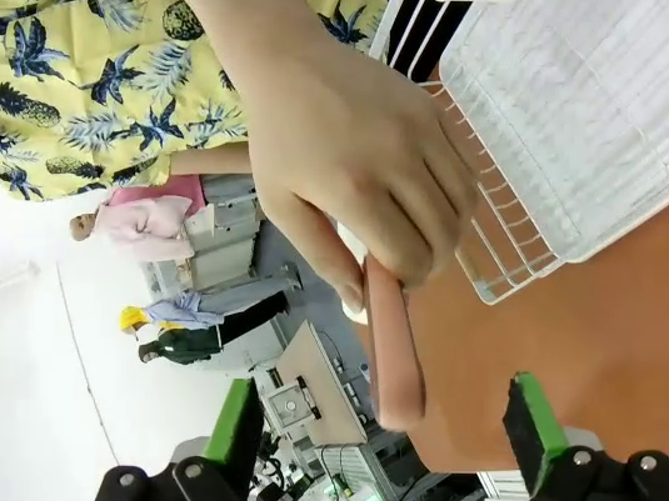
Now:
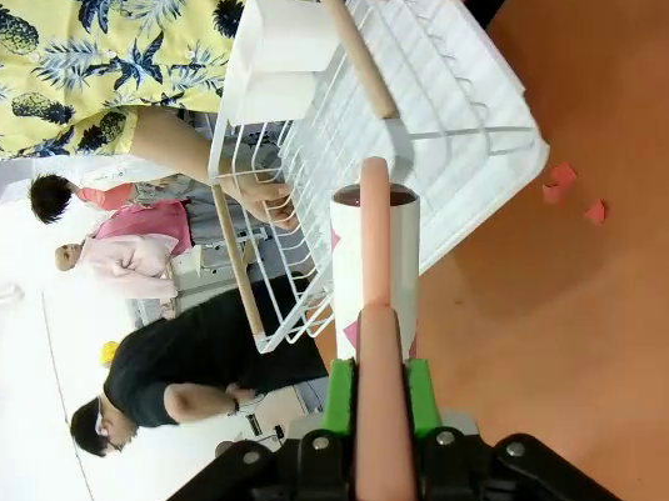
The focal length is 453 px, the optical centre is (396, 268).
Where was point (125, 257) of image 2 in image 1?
[140, 222]
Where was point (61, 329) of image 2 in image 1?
[79, 299]
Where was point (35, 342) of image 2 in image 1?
[54, 316]
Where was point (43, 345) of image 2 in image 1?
[61, 317]
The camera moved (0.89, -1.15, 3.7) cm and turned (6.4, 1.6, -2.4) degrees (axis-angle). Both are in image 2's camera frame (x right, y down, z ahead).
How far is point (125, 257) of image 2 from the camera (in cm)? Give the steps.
Match in image 1: (140, 222)
Lens distortion: too large to triangulate
Depth by eye ≈ 236.5 cm
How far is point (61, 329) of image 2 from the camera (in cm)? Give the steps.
Match in image 1: (79, 299)
Lens distortion: too large to triangulate
Depth by eye ≈ 421.8 cm
